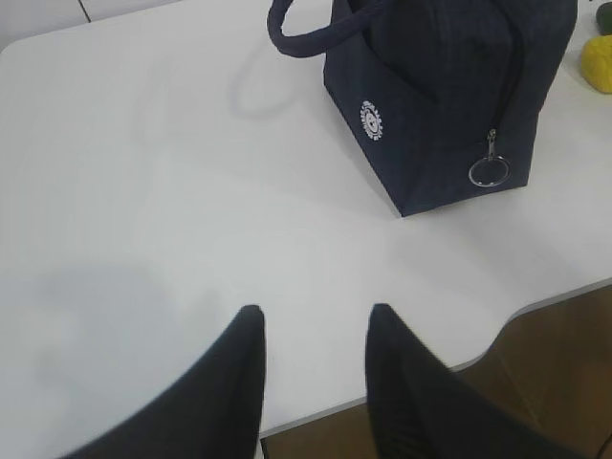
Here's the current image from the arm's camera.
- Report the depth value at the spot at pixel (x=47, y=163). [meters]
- ~0.510 m
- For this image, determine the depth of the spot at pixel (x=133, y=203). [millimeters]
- ~465 mm
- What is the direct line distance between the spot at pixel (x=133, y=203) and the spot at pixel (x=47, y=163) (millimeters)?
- ~124 mm
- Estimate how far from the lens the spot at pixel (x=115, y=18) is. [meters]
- ~0.659 m
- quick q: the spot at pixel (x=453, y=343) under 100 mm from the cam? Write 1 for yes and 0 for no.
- 0
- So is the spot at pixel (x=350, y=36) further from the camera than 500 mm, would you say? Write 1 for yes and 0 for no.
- 0
